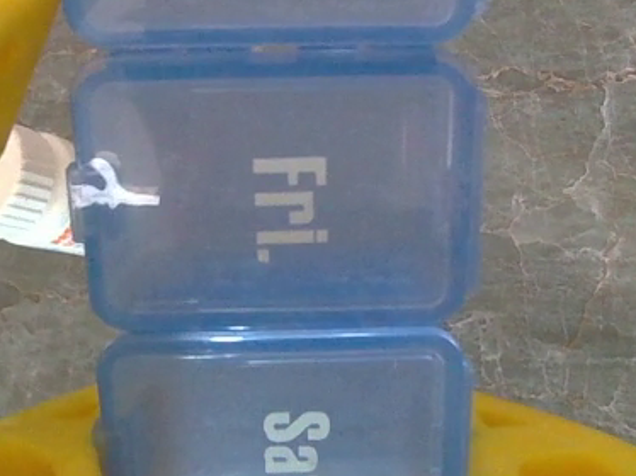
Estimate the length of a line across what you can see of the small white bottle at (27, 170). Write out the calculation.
Real span ≈ 4.2 cm
Endpoints: (11, 244), (36, 131)
Span in the image = √((36 - 11)² + (244 - 131)²) = 116 px
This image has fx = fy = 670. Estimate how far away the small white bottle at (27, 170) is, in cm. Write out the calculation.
Distance = focal length × real span / span in the image = 670 × 4.2 / 116 = 24.3 cm
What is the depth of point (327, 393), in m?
0.069
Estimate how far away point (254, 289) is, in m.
0.068
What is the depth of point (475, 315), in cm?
23.0
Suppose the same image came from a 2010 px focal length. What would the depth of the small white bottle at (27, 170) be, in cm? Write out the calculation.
Distance = focal length × real span / span in the image = 2010 × 4.2 / 116 = 72.8 cm
